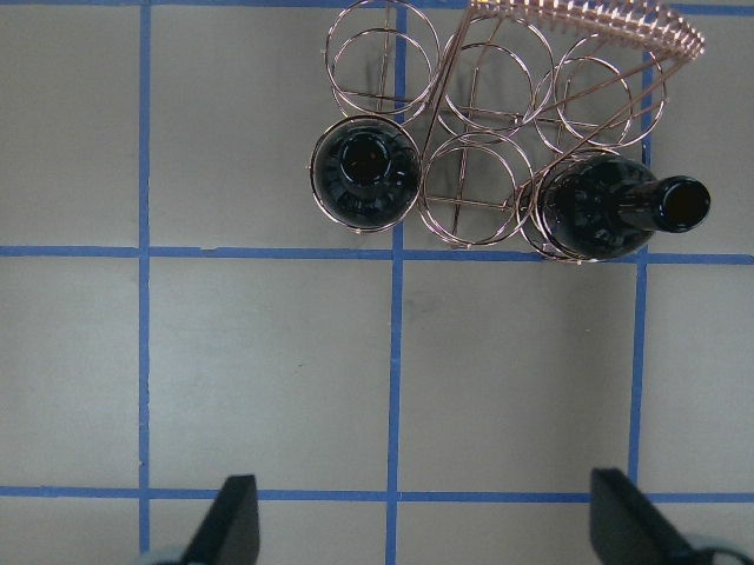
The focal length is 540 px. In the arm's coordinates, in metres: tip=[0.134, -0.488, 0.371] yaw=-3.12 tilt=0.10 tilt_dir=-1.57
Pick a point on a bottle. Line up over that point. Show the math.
Bottle: at (365, 171)
Spot straight below the gripper: (393, 344)
Offset right in the image: about -0.018 m
Offset up in the image: about 0.114 m
Image right, in the arm's axes = (cos(yaw), sin(yaw)) = (cos(-3.12), sin(-3.12)) = (-1.000, -0.022)
Image up, in the arm's axes = (-sin(yaw), cos(yaw)) = (0.022, -1.000)
Move = offset right * image right + offset up * image up = -0.018 * (-1.000, -0.022) + 0.114 * (0.022, -1.000) = (0.021, -0.114) m
Target = tip + move = (0.134, -0.488) + (0.021, -0.114) = (0.155, -0.602) m
Length of the move = sqrt(0.021^2 + (-0.114)^2) = 0.116 m
Lined up before moving (within 0.02 m)? 0.116 >= 0.02, so no
